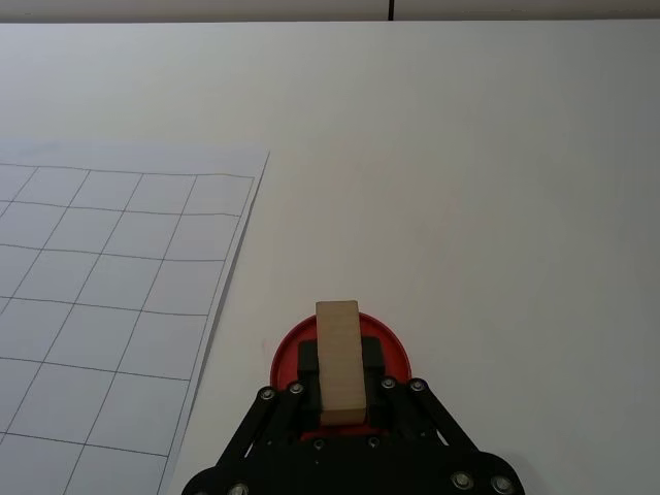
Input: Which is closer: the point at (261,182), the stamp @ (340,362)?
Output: The stamp @ (340,362).
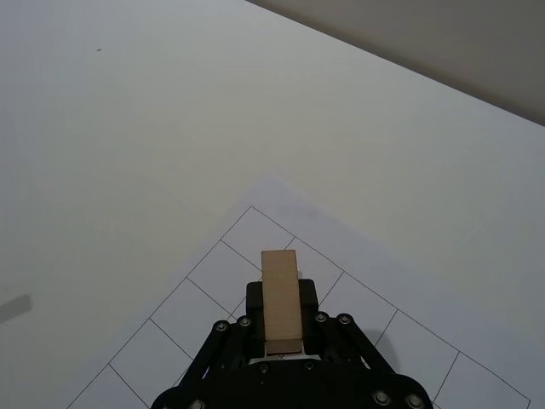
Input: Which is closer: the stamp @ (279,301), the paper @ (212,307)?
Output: The stamp.
